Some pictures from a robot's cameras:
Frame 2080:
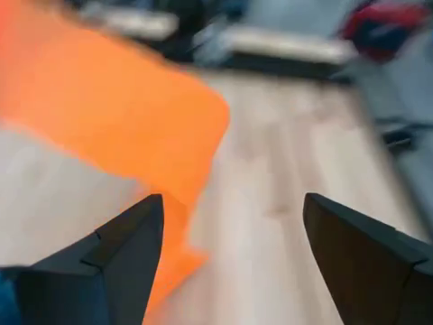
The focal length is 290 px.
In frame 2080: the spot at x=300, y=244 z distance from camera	38.3 cm.
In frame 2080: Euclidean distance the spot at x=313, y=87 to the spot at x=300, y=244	35.9 cm.
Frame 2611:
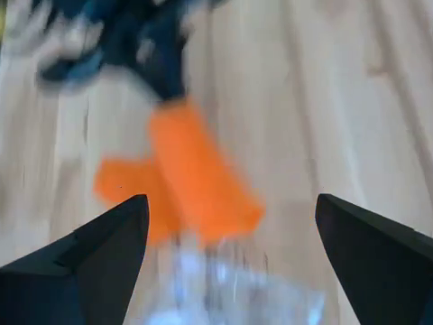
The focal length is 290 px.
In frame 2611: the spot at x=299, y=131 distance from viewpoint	34.1 cm.
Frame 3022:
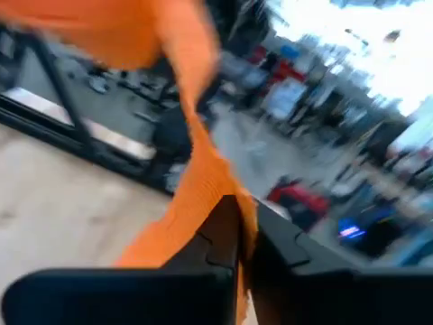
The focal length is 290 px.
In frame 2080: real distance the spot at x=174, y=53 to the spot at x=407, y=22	225.4 cm.
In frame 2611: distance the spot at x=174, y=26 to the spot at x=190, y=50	17.2 cm.
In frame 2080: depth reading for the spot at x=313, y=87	61.2 cm.
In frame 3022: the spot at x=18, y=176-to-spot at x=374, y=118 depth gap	354.4 cm.
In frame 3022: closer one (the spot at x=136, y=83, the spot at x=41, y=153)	The spot at x=41, y=153.
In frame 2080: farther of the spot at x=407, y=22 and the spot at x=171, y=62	The spot at x=407, y=22.
